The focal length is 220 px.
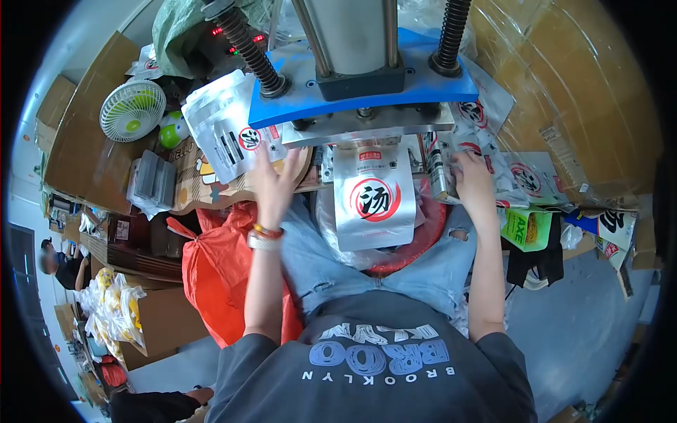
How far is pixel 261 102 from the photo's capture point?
0.648 ft

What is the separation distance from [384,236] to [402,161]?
0.127m

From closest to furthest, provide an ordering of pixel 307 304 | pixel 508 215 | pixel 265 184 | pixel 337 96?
1. pixel 337 96
2. pixel 265 184
3. pixel 508 215
4. pixel 307 304

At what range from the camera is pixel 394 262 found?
1.774 feet

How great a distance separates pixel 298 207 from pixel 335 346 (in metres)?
0.425

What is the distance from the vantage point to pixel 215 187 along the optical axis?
47.0 cm

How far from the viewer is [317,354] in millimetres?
222

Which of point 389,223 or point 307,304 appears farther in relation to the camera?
point 307,304

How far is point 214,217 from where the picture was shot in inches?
25.69

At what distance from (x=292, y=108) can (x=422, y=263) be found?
473 millimetres

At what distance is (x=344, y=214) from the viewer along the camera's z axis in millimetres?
343

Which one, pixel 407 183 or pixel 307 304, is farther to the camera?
pixel 307 304

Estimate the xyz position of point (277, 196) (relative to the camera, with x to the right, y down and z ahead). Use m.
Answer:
(-0.099, -0.017, 0.328)

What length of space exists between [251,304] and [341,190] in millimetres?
252

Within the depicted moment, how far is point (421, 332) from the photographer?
0.277 meters

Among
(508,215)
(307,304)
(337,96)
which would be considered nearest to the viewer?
(337,96)

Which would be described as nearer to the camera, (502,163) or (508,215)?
(502,163)

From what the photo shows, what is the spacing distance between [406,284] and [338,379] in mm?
353

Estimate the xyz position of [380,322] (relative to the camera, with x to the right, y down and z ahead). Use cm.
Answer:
(6.6, 19.2, 32.1)

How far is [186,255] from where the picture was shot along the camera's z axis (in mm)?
447

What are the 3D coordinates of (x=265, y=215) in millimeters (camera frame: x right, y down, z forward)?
(-119, 13, 332)

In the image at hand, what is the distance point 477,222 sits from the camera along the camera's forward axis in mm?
275

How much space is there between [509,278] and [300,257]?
2.341 ft
